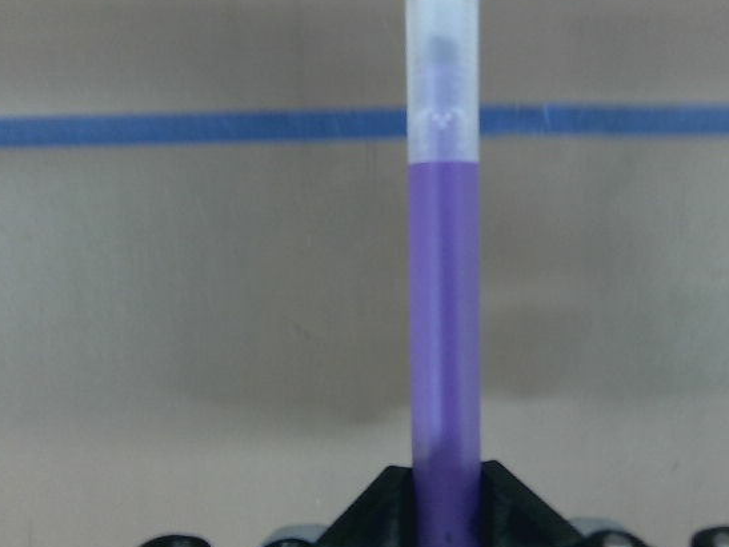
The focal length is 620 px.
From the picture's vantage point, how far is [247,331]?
8.17 inches

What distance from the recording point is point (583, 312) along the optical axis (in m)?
0.201

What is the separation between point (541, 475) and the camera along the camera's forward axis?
20.7cm

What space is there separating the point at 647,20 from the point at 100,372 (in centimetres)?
21.2

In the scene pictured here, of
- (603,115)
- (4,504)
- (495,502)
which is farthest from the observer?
(4,504)

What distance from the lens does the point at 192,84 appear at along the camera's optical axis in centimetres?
20.1

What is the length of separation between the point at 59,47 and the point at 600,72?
0.173 meters

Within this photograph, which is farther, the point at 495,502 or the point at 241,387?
the point at 241,387

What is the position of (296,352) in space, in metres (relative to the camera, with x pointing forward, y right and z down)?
(0.208, -0.023, 0.026)

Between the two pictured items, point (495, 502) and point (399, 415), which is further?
point (399, 415)

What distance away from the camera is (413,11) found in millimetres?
145

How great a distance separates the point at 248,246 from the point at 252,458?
0.237 ft

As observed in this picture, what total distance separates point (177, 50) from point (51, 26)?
0.136ft

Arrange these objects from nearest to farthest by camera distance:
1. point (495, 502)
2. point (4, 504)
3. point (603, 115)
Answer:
point (495, 502)
point (603, 115)
point (4, 504)

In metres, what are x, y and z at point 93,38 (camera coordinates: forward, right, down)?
(0.201, -0.087, -0.075)

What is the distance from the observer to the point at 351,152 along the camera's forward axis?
0.200m

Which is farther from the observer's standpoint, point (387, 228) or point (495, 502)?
point (387, 228)

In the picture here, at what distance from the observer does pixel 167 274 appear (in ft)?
0.679

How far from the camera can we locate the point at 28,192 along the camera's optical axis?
0.678 ft

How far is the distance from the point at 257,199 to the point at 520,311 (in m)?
0.093

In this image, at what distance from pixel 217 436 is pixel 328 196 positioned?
3.52 inches

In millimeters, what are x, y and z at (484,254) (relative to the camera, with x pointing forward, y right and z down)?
(200, 39, -6)

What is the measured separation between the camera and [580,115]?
0.195 m
